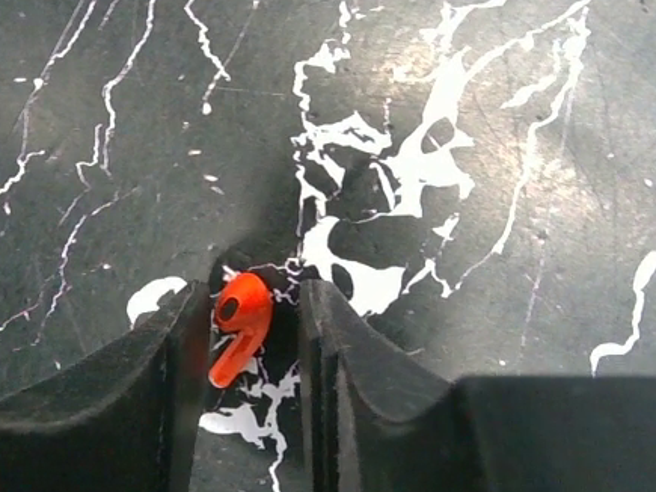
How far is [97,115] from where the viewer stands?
152mm

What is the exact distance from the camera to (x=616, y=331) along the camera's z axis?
14.8 centimetres

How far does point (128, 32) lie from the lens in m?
0.148

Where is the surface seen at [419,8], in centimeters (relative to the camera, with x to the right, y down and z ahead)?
(2.2, -5.6, 14.0)

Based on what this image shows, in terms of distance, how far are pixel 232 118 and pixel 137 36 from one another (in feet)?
0.108

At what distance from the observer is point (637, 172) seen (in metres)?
0.141

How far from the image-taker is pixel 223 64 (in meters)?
0.147

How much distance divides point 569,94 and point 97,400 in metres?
0.121

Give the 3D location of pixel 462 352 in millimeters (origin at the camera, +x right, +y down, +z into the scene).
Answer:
(33, 27, 153)

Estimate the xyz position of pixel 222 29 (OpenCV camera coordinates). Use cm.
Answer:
(-2.7, -5.4, 14.5)

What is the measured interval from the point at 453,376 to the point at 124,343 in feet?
0.289

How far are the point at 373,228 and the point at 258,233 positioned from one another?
2.9 centimetres

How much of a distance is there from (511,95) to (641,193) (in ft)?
0.123

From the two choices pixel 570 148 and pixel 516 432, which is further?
pixel 570 148

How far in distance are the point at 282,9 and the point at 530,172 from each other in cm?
7.1

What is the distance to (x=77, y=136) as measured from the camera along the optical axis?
15.4 centimetres

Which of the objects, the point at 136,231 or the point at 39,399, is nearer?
the point at 39,399

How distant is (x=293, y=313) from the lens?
156mm

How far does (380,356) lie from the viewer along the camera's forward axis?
95 millimetres

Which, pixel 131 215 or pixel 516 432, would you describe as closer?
pixel 516 432

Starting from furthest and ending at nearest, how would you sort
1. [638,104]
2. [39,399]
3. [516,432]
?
[638,104]
[39,399]
[516,432]

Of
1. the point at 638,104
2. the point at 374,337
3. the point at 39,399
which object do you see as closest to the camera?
the point at 39,399

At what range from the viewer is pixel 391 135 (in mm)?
145
